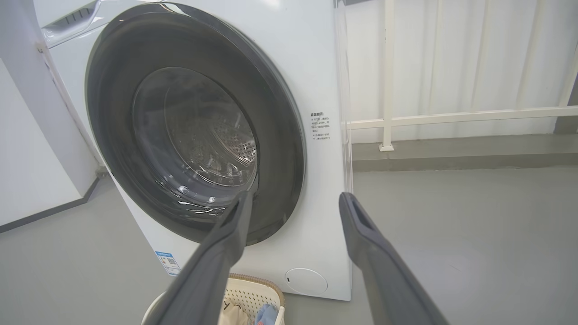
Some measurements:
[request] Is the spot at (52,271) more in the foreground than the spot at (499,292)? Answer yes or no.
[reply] no
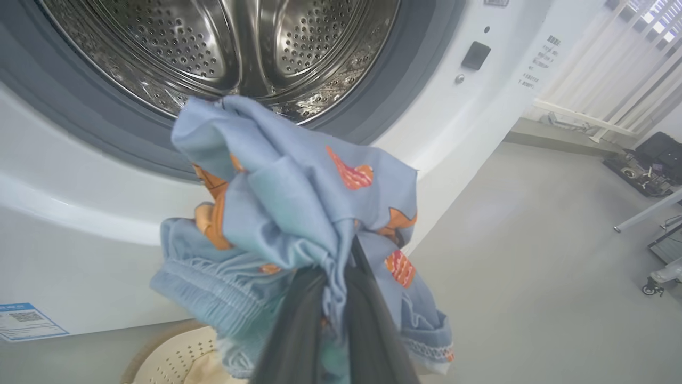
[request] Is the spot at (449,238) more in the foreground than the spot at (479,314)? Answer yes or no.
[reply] no
